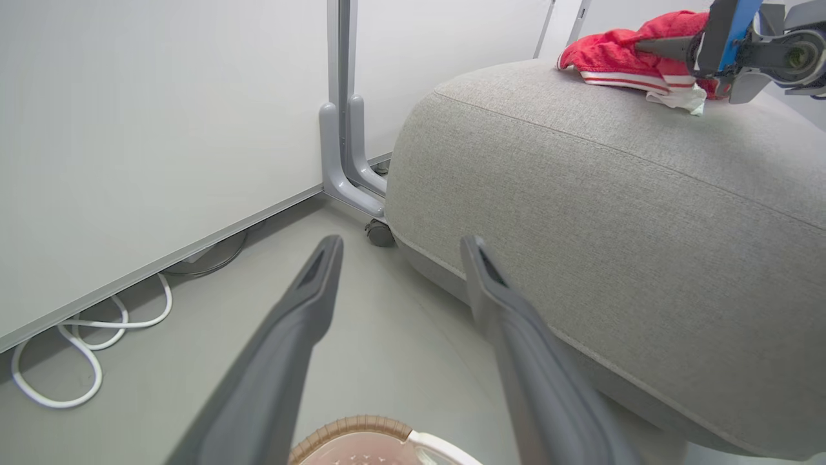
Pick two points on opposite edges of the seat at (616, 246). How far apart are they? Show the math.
Actual size: about 33.5 cm
Edges: (596, 380), (639, 94)
Size in pixels = sqrt((639 - 596)^2 + (380 - 94)^2) = 289 px
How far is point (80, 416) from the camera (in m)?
0.34
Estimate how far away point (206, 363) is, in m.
0.42
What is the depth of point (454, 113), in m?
0.37
